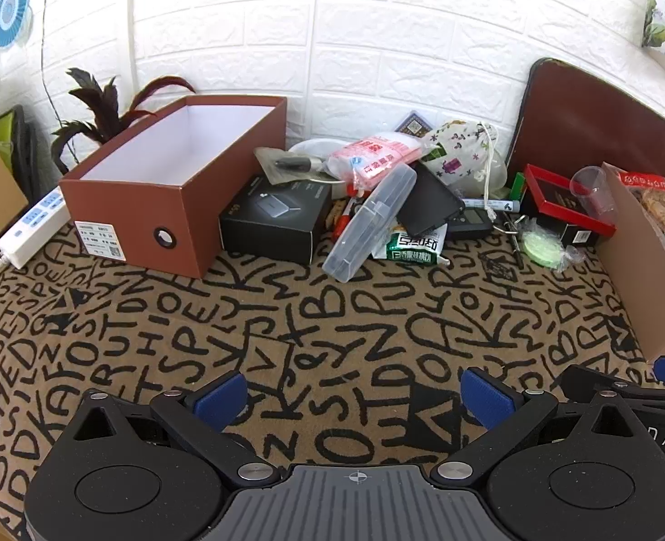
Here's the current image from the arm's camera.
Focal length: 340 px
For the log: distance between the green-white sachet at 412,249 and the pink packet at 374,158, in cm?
11.8 cm

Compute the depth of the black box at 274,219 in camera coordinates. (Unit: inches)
13.0 in

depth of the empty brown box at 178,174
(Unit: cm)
47.1 cm

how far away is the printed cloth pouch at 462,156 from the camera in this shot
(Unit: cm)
39.1 cm

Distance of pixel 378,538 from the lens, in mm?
41 mm

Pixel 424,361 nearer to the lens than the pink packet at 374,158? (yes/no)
yes

